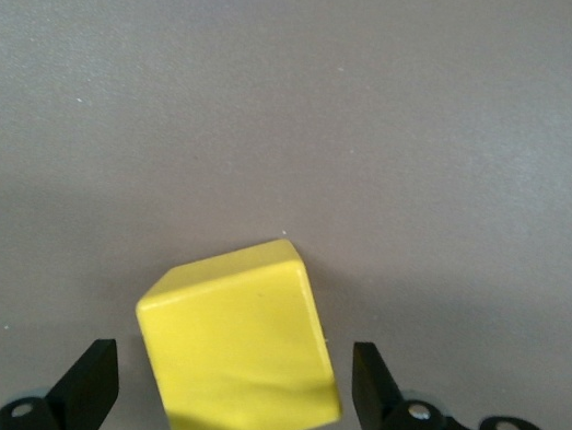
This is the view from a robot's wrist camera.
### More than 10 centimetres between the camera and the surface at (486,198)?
Yes

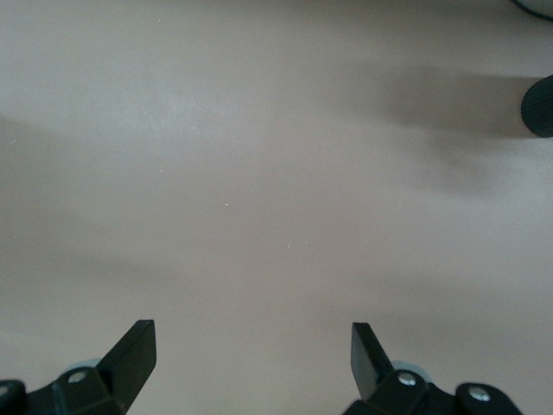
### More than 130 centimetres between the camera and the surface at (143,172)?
No

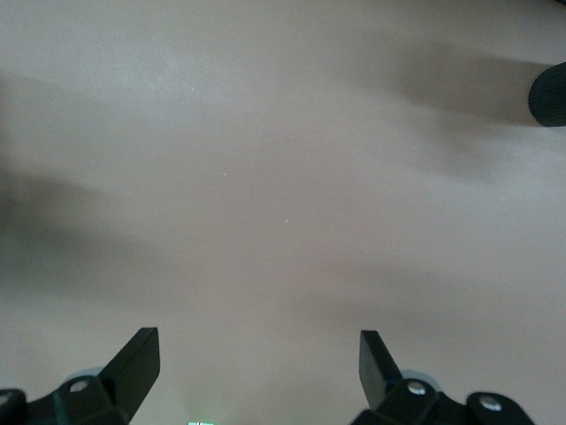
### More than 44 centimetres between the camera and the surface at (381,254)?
Yes

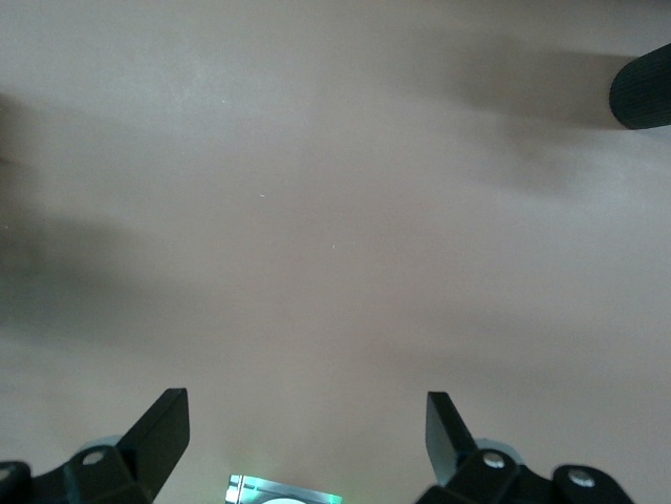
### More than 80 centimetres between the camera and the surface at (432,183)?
No

